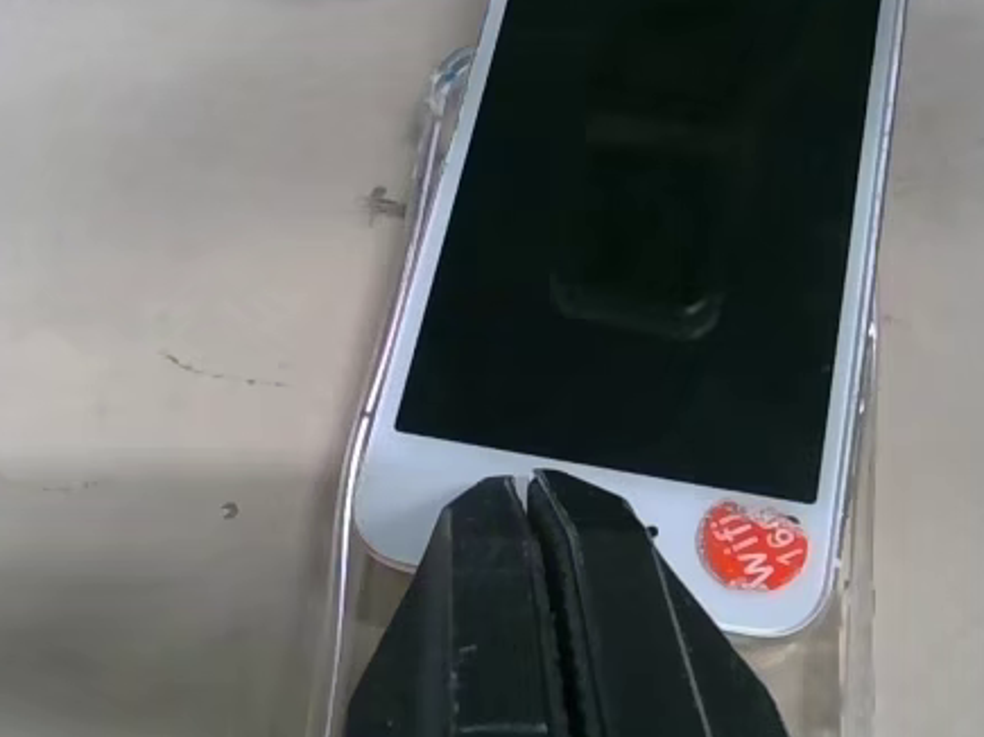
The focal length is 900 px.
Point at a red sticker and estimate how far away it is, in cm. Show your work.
Pixel: (754, 543)
Edges: (698, 537), (803, 564)
Size in the image = √((803 − 698)² + (564 − 537)²) = 108 px
Physical size ≈ 1.2 cm
Distance from the camera = focal length × physical size / size in the image = 900 × 1.2 / 108 = 10.0 cm
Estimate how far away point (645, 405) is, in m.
0.109
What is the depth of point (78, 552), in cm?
12.1
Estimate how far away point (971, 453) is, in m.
0.109
